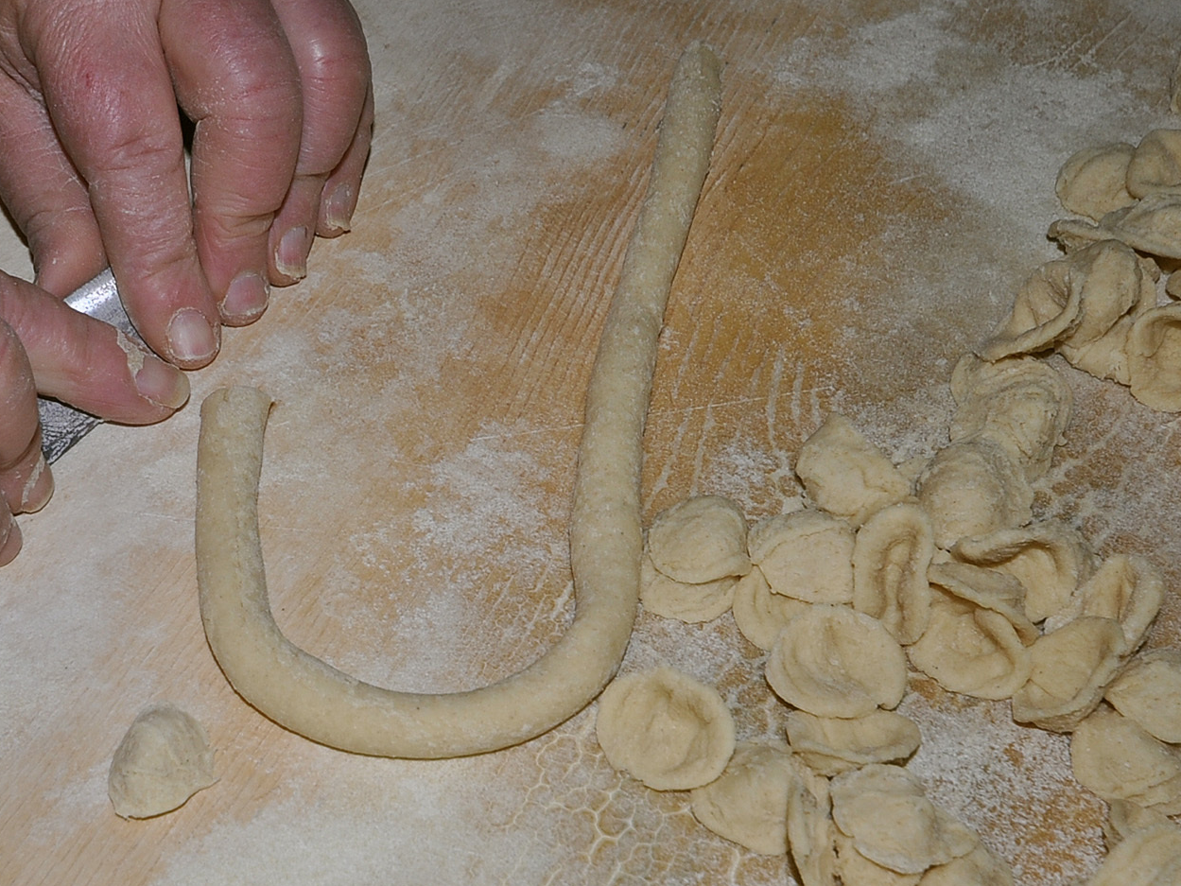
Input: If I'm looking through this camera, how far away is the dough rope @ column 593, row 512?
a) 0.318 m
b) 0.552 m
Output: a) 0.318 m
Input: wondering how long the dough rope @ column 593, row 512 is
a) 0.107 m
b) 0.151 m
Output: b) 0.151 m
